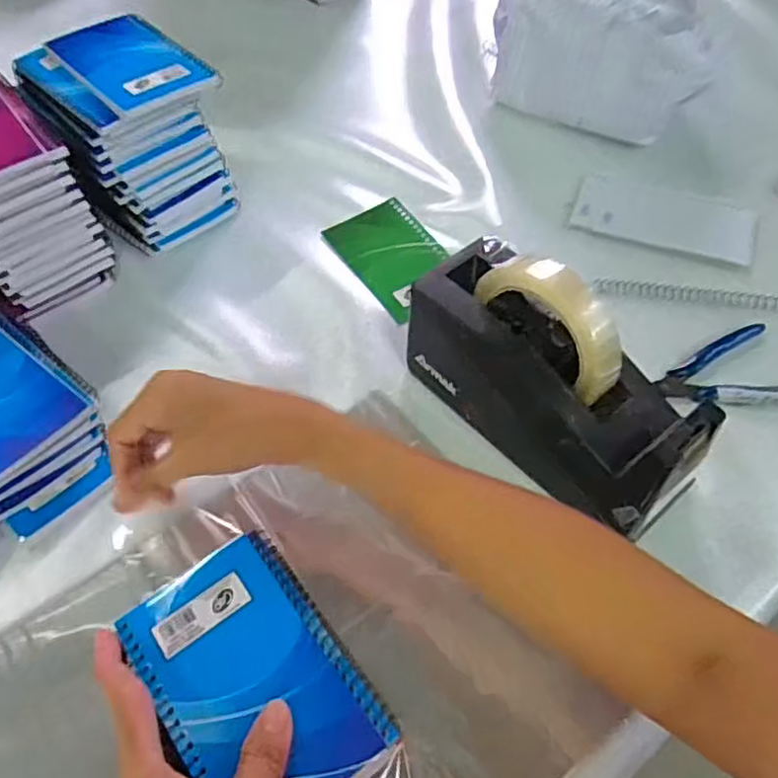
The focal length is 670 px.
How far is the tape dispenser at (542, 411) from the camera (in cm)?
42.5
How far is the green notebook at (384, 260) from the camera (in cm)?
57.7
